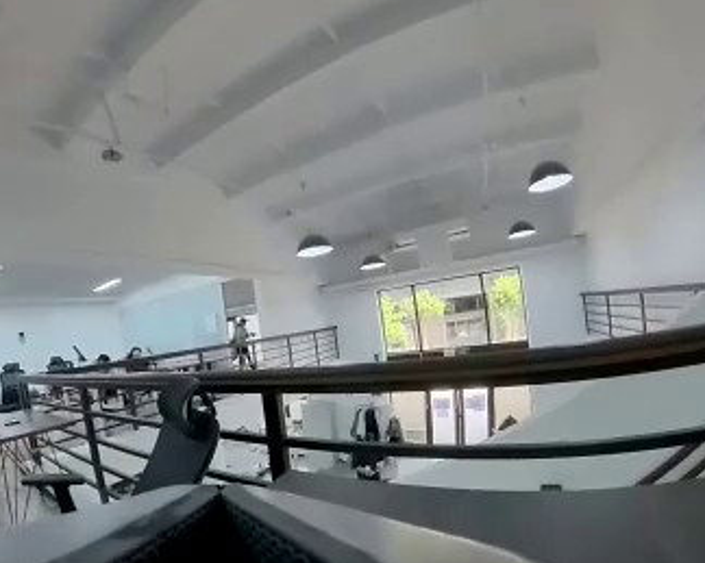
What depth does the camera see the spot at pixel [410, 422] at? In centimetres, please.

955.9

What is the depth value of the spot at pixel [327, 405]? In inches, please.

364.5

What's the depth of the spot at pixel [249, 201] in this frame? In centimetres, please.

626.6

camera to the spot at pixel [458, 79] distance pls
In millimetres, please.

4282

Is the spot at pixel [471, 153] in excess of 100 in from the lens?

yes

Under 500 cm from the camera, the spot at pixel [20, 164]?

yes

